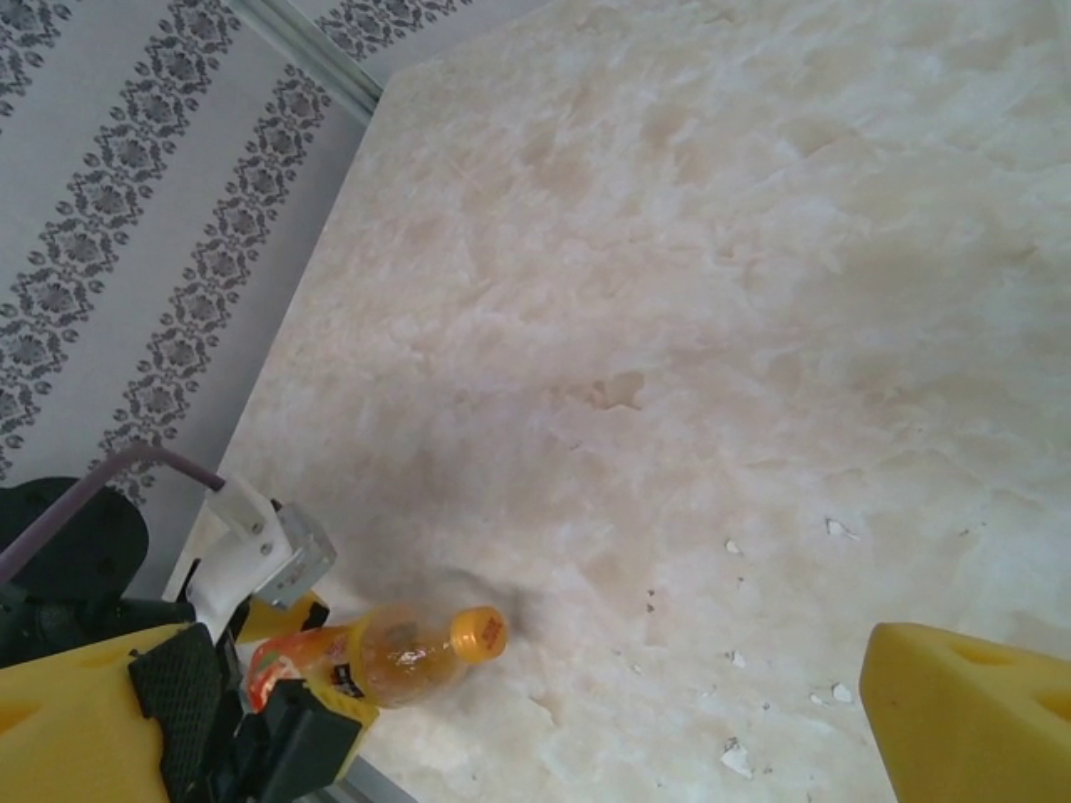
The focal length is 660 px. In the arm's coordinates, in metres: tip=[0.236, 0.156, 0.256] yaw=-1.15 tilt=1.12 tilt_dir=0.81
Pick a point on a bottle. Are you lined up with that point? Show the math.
Bottle: pixel (407, 651)
Spot straight below the gripper: (917, 740)
Gap right in the picture ≈ -0.250 m
Gap up in the picture ≈ 0.057 m
Picture right, in the arm's axes = (cos(yaw), sin(yaw)) = (cos(-1.15), sin(-1.15)) = (0.408, -0.913)
Picture up, in the arm's axes = (-sin(yaw), cos(yaw)) = (0.913, 0.408)
Move = gap right × picture right + gap up × picture up = -0.250 × (0.408, -0.913) + 0.057 × (0.913, 0.408) = (-0.050, 0.252) m
Goal = tip + move = (0.236, 0.156) + (-0.050, 0.252) = (0.186, 0.408) m
Length of the move = √((-0.050)² + 0.252²) = 0.257 m
Lined up (within 0.02 m)? 0.257 ≥ 0.02, so no
